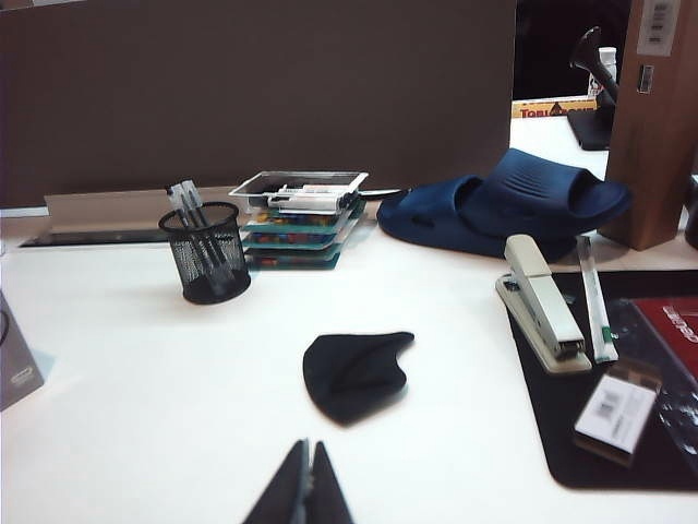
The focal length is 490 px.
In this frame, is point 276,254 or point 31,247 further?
point 31,247

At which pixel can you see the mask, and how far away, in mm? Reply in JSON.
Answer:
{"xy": [354, 376], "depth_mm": 444}

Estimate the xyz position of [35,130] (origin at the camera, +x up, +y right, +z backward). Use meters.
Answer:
(0.221, -0.544, -0.847)

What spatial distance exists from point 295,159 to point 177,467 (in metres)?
0.541

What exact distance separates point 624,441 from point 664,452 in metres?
0.036

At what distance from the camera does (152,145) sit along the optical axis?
0.833 m

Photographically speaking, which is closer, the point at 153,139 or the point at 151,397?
the point at 151,397

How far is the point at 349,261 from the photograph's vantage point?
65.6 centimetres

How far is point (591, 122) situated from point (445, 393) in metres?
0.905

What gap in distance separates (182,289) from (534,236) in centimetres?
43.8

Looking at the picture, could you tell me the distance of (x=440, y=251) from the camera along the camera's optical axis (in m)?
0.652

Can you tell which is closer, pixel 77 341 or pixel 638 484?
pixel 638 484

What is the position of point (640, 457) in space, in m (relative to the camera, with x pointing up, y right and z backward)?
(-0.137, 0.197, -0.344)

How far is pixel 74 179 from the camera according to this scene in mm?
885

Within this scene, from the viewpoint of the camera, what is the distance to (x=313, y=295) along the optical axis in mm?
588

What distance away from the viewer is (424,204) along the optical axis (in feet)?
2.186

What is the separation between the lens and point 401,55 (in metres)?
0.714

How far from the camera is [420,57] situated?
71.1 centimetres
